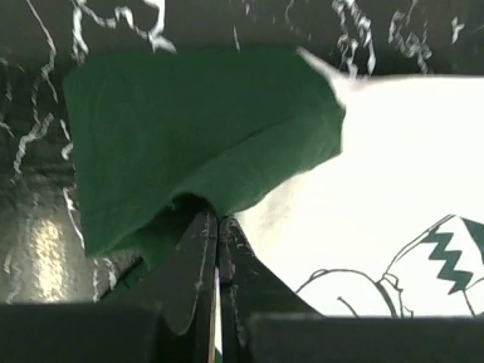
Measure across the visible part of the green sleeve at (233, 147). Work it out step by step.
Actual size ~ 17.3 cm
Endpoints: (76, 168), (342, 133)
Apparent size = sqrt((342 - 76)**2 + (168 - 133)**2) = 268 px
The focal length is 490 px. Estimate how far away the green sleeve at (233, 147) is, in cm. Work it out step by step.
Depth = focal length * actual size / apparent size = 490 * 17.3 / 268 = 31.6 cm
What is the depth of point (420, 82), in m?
0.327
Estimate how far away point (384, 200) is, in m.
0.344
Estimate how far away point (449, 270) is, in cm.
35.5
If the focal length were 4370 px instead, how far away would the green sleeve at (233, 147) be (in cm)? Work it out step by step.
Depth = focal length * actual size / apparent size = 4370 * 17.3 / 268 = 282.1 cm
